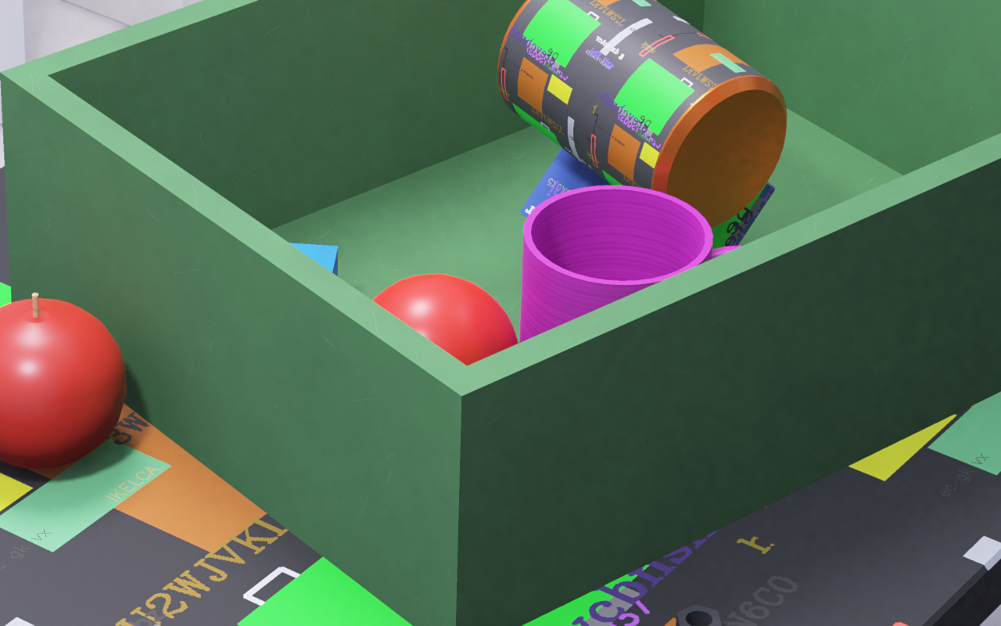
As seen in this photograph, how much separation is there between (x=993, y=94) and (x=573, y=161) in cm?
18.8

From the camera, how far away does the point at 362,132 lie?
173.4cm

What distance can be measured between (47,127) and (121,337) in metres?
0.091

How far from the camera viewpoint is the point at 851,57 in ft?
5.835

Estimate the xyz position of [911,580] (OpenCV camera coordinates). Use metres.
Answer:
(0.161, 0.105, 1.522)

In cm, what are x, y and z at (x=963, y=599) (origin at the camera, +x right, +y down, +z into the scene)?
(18.1, 11.2, 152.0)

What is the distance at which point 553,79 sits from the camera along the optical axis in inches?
63.95

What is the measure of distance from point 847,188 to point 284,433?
36.4 cm

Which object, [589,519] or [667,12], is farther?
[667,12]

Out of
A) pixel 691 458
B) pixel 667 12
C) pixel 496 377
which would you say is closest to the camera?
pixel 496 377

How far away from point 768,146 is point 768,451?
145 mm

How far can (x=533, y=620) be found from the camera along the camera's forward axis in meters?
1.494

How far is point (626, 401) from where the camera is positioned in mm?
1472

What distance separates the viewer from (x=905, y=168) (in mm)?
1775

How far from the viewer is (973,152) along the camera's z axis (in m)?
1.565

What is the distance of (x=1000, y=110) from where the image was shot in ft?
5.615

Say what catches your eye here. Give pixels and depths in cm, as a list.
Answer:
- can [644,100]: 159.2 cm

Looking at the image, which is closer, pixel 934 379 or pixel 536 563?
pixel 536 563
